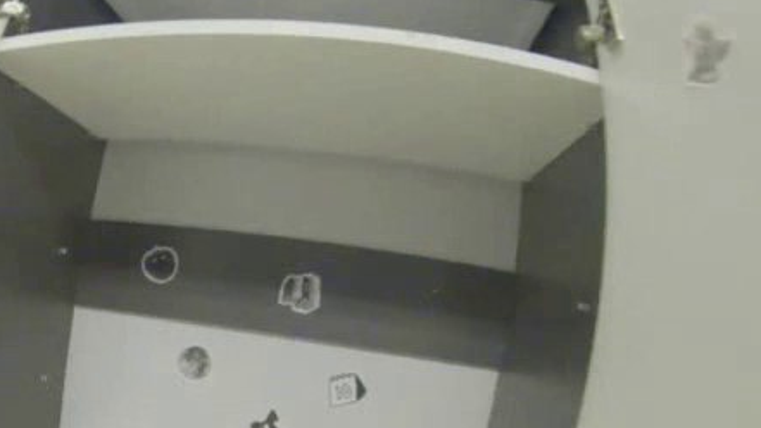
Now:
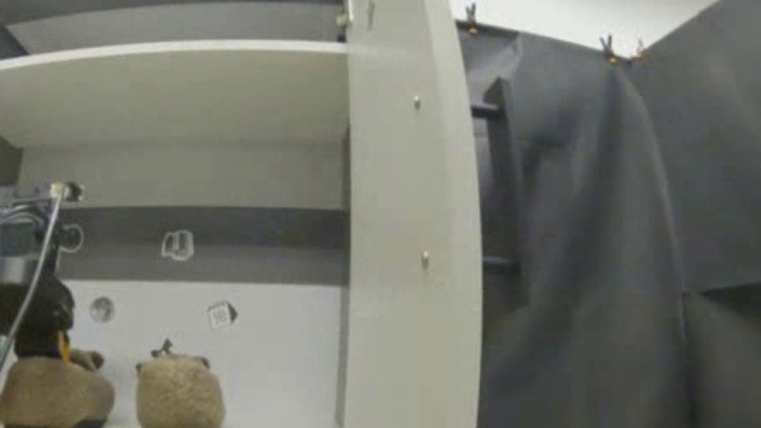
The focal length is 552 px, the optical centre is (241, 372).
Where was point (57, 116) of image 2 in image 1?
[157, 104]
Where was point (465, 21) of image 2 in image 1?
hidden
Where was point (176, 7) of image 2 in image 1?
out of view
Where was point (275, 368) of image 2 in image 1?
out of view
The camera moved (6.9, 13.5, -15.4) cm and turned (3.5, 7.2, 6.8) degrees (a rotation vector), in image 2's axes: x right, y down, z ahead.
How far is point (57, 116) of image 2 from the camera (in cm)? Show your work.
In image 1: (157, 104)
Lens distortion: too large to triangulate
Depth: about 63.8 cm
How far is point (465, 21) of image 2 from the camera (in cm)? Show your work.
In image 1: hidden, so can't triangulate
Depth: about 96.1 cm
